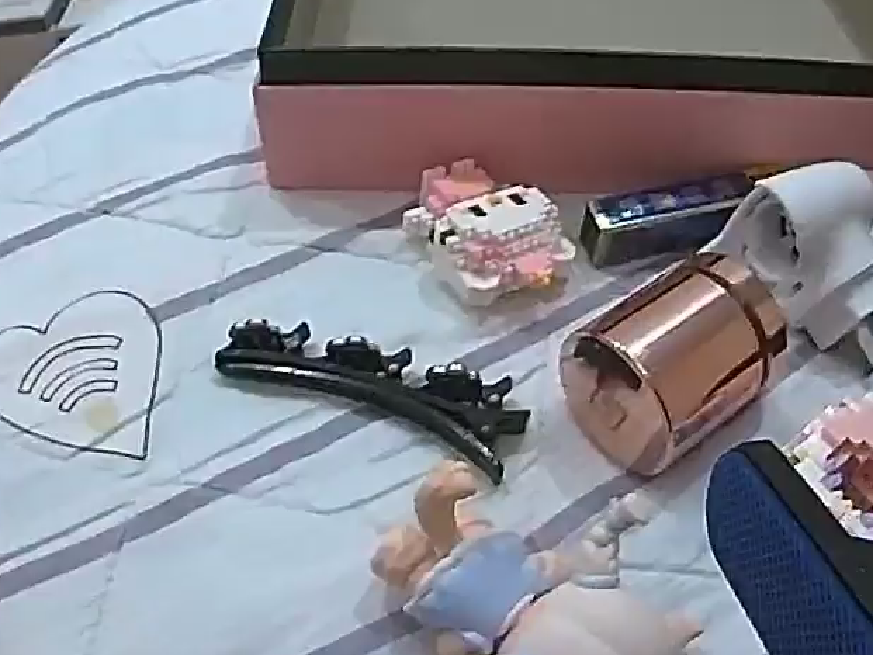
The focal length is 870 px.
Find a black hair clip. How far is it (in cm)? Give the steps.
Location: (450, 405)
Edge pixels: (234, 325), (516, 434)
Apparent size = sqrt((516 - 234)**2 + (434 - 325)**2) = 302 px
Physical size ~ 9.0 cm
Depth = focal length * physical size / apparent size = 870 * 9.0 / 302 = 25.9 cm
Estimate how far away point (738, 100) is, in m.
0.279
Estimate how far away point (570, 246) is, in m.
0.279
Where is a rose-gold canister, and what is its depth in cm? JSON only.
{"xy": [654, 374], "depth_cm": 20.7}
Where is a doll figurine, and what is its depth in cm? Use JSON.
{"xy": [544, 640], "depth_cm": 16.7}
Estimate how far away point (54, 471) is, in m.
0.237
